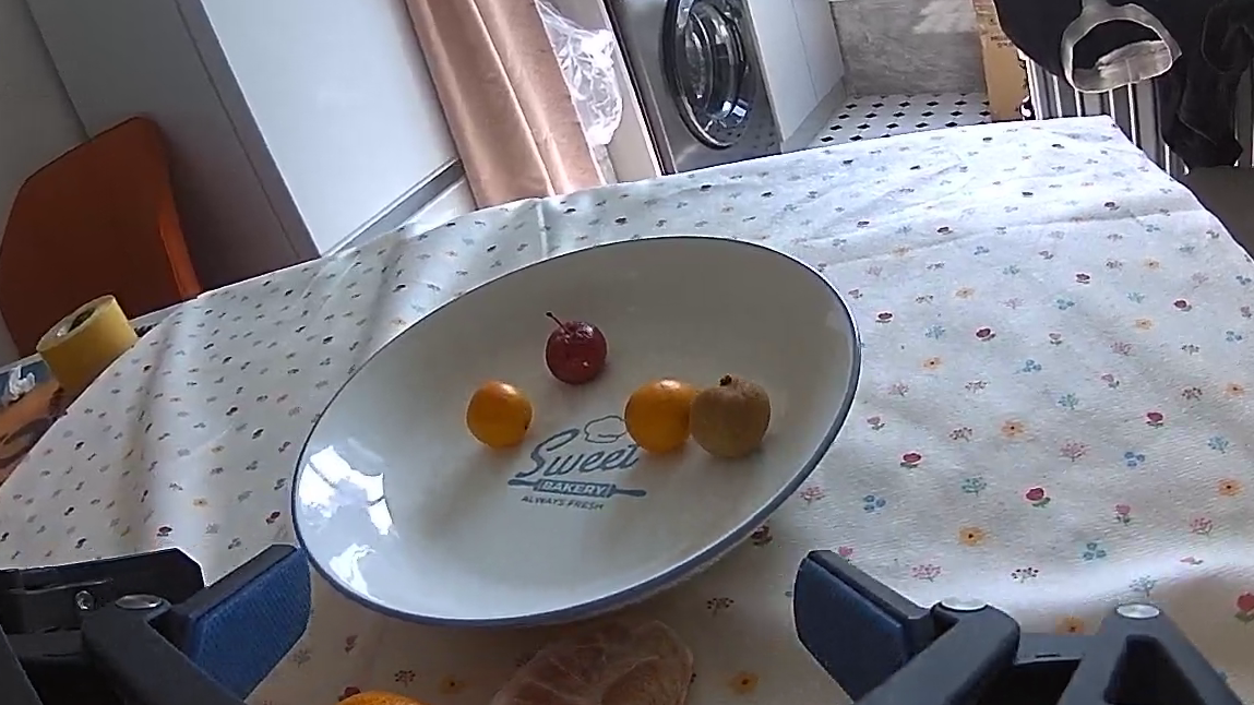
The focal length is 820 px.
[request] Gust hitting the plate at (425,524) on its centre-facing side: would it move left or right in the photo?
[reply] left
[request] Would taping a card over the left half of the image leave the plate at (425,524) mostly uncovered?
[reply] no
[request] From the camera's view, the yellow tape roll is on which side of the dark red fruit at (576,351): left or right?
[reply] left
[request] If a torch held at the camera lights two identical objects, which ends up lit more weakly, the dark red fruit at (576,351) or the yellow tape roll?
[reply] the yellow tape roll
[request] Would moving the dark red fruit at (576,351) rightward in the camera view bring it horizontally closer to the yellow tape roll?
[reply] no
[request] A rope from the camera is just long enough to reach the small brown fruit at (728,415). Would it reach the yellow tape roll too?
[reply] no
